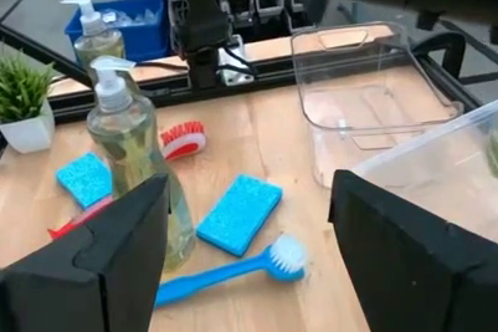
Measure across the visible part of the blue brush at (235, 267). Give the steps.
Real span ≈ 14.1 cm
Edge pixels: (172, 279), (306, 254)
Span in pixels = √((306 − 172)² + (279 − 254)²) = 136 px
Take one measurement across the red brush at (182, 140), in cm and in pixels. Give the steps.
Real span ≈ 4.9 cm
Edge pixels: (178, 124), (187, 154)
Span in pixels = √((187 − 178)² + (154 − 124)²) = 31 px
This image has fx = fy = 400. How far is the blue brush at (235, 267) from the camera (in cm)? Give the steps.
Distance from the camera = focal length × real span ÷ span in pixels = 400 × 14.1 ÷ 136 = 41.5 cm
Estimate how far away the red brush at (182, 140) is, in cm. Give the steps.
Distance from the camera = focal length × real span ÷ span in pixels = 400 × 4.9 ÷ 31 = 63.2 cm
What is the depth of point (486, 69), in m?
2.167
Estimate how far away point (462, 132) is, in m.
0.346
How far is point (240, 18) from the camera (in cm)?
235.2
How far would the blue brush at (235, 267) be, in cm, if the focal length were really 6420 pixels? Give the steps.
Distance from the camera = focal length × real span ÷ span in pixels = 6420 × 14.1 ÷ 136 = 665.6 cm
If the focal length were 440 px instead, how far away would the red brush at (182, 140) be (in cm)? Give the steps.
Distance from the camera = focal length × real span ÷ span in pixels = 440 × 4.9 ÷ 31 = 69.5 cm
